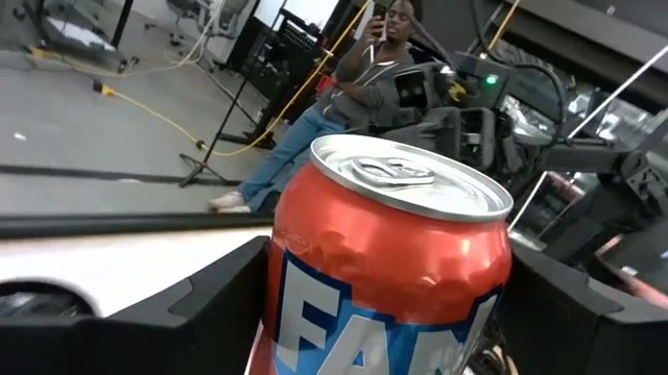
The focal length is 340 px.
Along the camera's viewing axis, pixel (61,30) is 247 centimeters out.
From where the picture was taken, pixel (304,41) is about 234 centimeters away.
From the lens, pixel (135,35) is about 353 centimeters away.
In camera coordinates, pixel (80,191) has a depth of 154 centimeters.
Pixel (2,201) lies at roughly 129 centimeters from the camera.
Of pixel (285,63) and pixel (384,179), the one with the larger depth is pixel (285,63).
